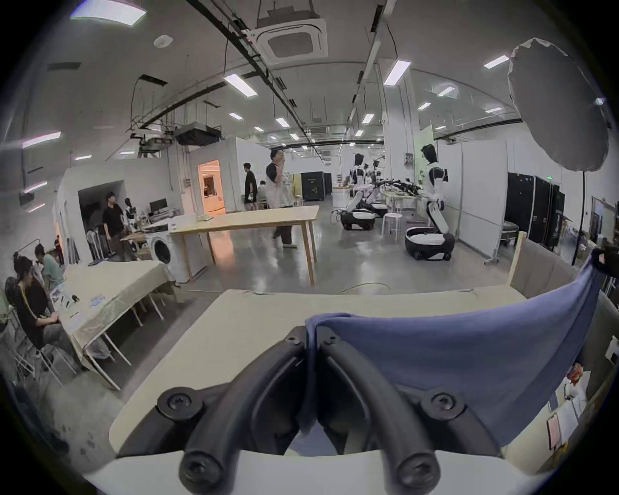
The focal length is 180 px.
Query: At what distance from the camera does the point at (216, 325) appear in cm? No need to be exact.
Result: ~81 centimeters
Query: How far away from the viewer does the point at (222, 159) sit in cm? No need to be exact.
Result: ~586 centimeters
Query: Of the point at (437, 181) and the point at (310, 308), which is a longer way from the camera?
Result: The point at (437, 181)
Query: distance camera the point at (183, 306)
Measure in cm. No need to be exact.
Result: ~159 centimeters
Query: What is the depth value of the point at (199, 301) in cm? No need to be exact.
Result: ~170 centimeters
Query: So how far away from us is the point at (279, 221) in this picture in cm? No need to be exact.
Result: ~163 centimeters
